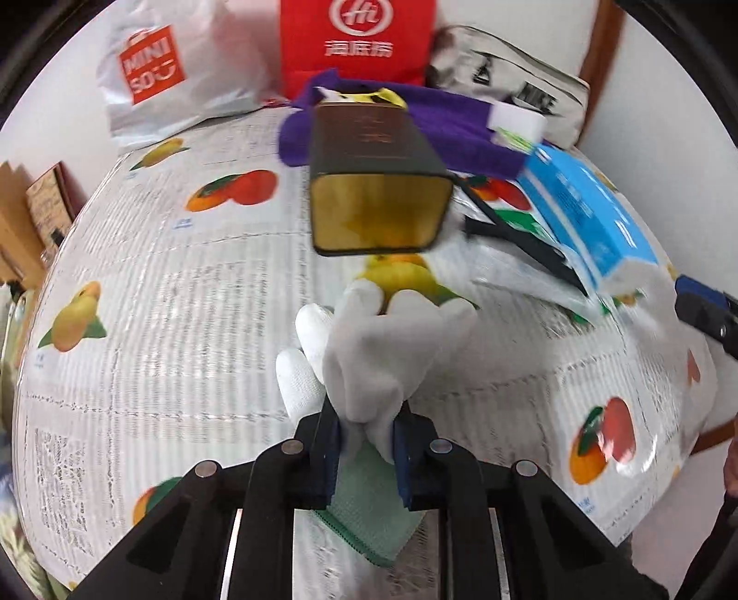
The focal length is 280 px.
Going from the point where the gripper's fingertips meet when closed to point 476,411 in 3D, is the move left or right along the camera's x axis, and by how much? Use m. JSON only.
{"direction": "right", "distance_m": 0.058}

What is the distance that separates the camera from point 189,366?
0.426 ft

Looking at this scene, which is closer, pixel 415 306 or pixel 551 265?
pixel 415 306

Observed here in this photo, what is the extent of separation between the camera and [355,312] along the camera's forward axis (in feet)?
0.327

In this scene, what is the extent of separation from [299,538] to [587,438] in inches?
6.84

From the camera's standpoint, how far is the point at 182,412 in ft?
0.386

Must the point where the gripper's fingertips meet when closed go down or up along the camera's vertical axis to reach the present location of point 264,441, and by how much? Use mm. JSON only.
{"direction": "down", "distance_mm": 21}

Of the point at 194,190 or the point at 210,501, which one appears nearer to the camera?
the point at 210,501

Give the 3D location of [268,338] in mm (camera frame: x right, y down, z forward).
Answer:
(-50, 9, 143)

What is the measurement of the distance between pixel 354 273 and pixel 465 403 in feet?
0.320

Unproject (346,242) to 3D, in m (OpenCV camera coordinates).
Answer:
(-0.011, -0.047, 0.167)

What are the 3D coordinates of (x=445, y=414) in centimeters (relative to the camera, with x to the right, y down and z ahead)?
(4.0, 4.6, 13.1)

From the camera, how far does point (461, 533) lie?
0.045 meters

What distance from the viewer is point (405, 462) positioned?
7.5 cm

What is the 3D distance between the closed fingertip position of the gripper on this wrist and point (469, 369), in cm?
5.9

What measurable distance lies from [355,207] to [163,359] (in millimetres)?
136

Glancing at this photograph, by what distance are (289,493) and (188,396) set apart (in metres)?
0.093

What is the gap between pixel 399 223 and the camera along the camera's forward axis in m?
0.159

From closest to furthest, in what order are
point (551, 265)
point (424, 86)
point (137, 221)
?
point (551, 265)
point (137, 221)
point (424, 86)

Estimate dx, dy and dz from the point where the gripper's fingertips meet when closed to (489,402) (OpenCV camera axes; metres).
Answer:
(0.066, 0.009, 0.005)

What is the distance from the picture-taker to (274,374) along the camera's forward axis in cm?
13.4

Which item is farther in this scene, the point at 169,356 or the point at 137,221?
the point at 137,221

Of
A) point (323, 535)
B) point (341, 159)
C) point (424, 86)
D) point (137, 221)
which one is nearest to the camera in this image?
point (323, 535)

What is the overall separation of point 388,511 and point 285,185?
0.764 feet

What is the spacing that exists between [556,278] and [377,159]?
0.145 metres

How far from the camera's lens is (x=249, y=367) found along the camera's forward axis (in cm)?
13.4

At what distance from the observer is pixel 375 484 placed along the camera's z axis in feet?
0.349
